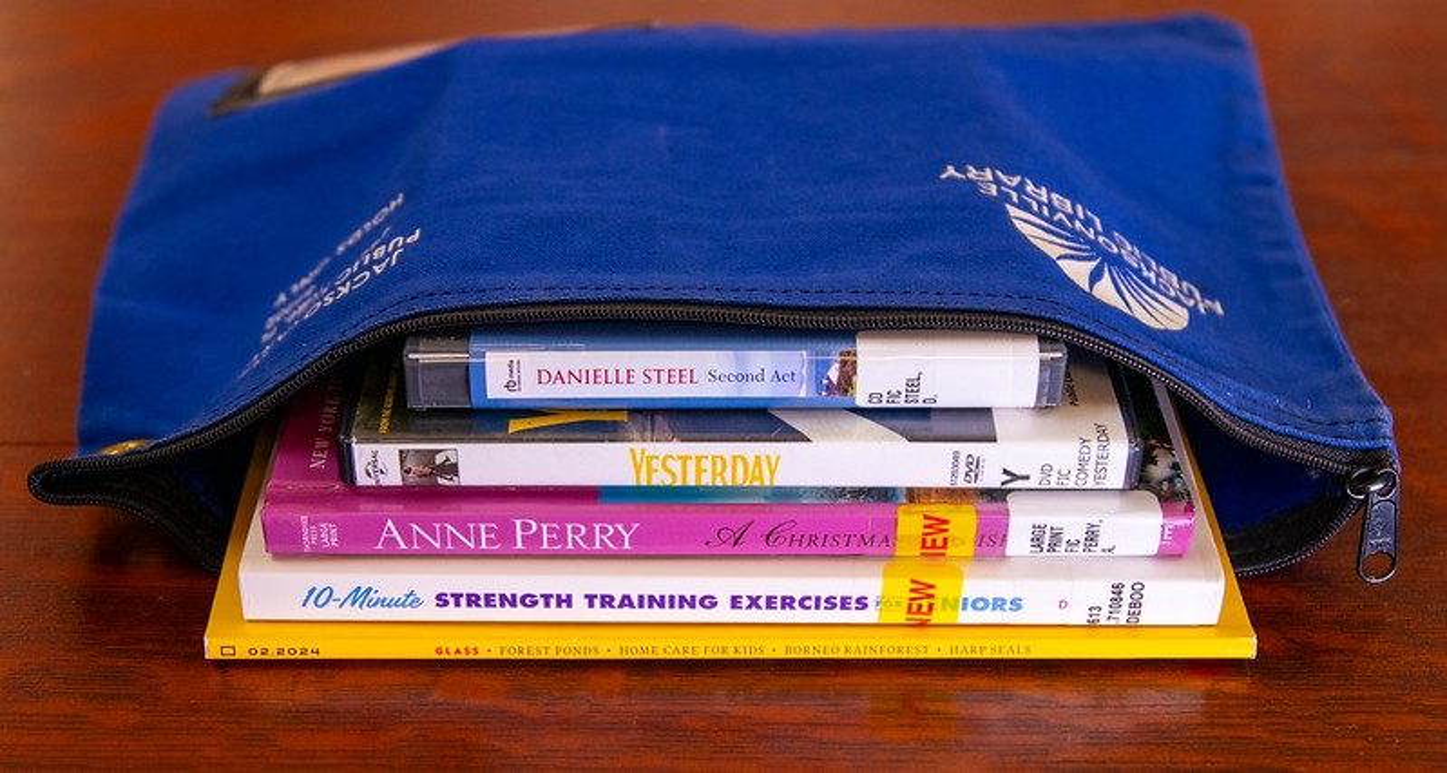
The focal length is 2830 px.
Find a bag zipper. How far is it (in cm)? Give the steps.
Pixel: (1346, 466)
Opposite edges: (42, 466), (1389, 455)
Size in pixels = sqrt((1389 - 42)^2 + (466 - 455)^2) = 1347 px
Actual size ≈ 33.3 cm
Distance from the camera = focal length * actual size / size in pixels = 2830 * 33.3 / 1347 = 70.0 cm
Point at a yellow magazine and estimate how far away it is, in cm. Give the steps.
Pixel: (719, 634)
Opposite edges: (212, 627), (1255, 641)
Size in pixels = sqrt((1255 - 212)^2 + (641 - 627)^2) = 1043 px
Actual size ≈ 25.7 cm
Distance from the camera = focal length * actual size / size in pixels = 2830 * 25.7 / 1043 = 69.7 cm
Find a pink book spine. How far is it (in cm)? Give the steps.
Pixel: (652, 524)
Opposite edges: (268, 502), (1188, 538)
Size in pixels = sqrt((1188 - 268)^2 + (538 - 502)^2) = 921 px
Actual size ≈ 22.7 cm
Distance from the camera = focal length * actual size / size in pixels = 2830 * 22.7 / 921 = 69.8 cm
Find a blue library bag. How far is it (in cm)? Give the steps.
Pixel: (736, 234)
Opposite edges: (116, 234), (1301, 245)
Size in pixels = sqrt((1301 - 116)^2 + (245 - 234)^2) = 1185 px
Actual size ≈ 31.7 cm
Distance from the camera = focal length * actual size / size in pixels = 2830 * 31.7 / 1185 = 75.7 cm
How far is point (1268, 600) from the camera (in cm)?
72.0
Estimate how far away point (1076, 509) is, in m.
0.69
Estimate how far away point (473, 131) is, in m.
0.76
